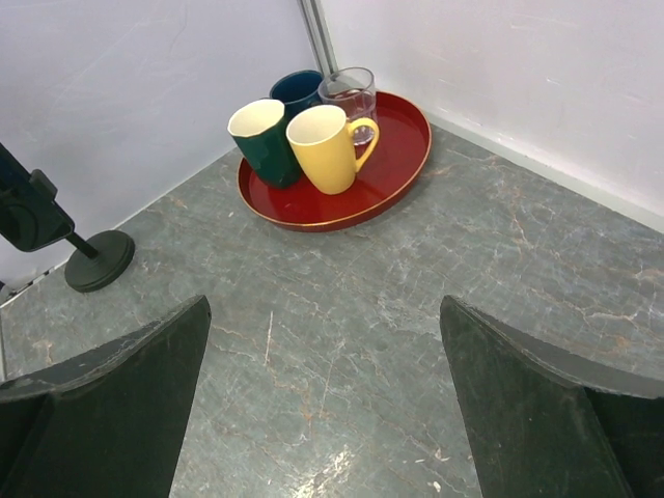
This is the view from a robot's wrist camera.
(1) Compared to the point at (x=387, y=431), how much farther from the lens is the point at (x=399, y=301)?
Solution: 0.080 m
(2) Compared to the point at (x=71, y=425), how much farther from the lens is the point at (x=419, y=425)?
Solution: 0.305 m
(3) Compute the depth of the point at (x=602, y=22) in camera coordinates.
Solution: 0.382 m
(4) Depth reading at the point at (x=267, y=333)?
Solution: 0.478 m
